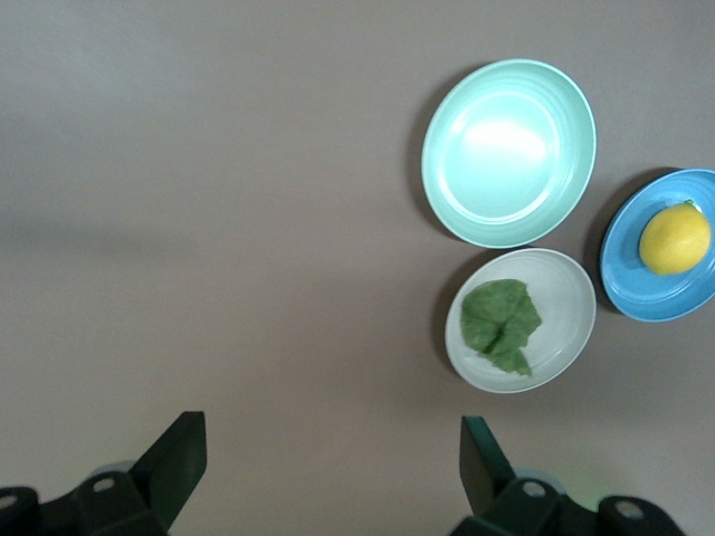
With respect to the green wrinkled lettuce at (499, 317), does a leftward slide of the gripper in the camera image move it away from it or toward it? away from it
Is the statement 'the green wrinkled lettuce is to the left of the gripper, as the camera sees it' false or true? false
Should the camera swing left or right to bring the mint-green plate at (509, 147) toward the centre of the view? right
